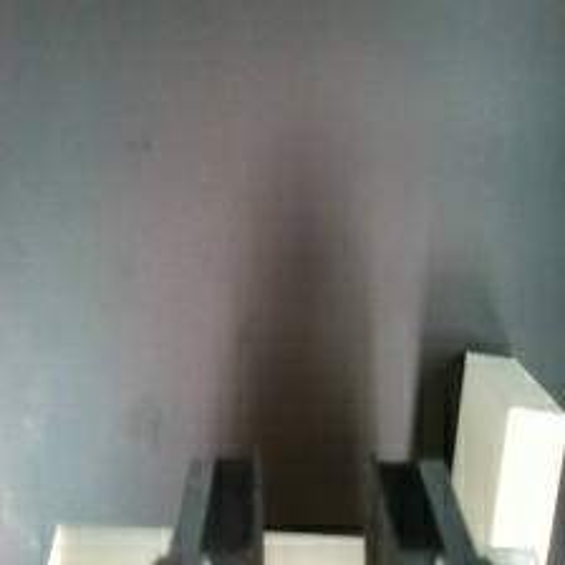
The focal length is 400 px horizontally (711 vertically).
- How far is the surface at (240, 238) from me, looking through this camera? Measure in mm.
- About 147 millimeters
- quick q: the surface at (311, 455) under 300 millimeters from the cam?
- Yes
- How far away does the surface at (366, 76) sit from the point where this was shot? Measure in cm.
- About 14.2 centimeters
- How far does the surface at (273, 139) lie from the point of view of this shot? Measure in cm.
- About 14.3 centimeters
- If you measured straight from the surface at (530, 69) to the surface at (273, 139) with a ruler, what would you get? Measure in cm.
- About 9.4 centimeters
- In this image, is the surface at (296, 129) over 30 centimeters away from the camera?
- No
